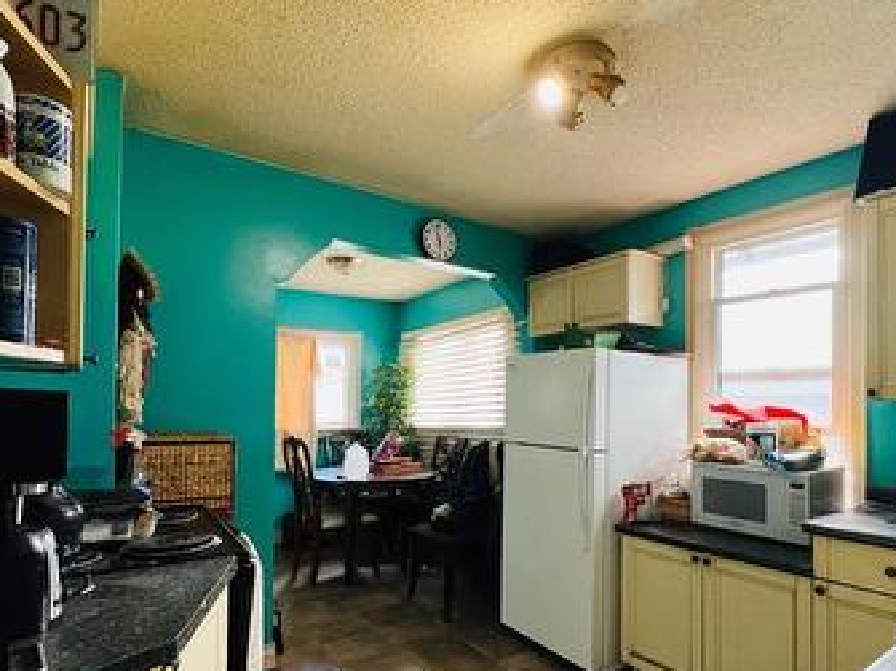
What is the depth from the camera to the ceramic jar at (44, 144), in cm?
100.1
